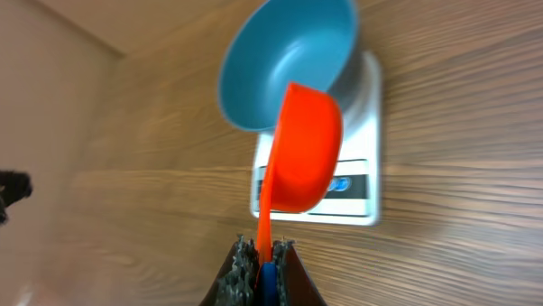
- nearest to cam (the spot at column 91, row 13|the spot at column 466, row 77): spot at column 466, row 77
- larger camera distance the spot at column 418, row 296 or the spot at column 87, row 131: spot at column 87, row 131
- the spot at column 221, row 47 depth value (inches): 22.2
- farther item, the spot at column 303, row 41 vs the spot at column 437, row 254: spot at column 303, row 41
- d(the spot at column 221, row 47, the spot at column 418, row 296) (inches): 19.9
